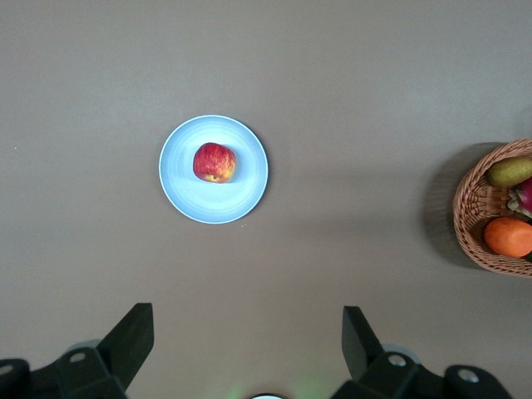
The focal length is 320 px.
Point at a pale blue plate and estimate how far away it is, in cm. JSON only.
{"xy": [199, 204], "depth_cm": 61.1}
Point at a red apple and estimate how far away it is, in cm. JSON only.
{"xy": [215, 162], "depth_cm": 52.6}
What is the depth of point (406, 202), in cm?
62.1
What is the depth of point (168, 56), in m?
0.57
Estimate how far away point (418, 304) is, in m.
0.66
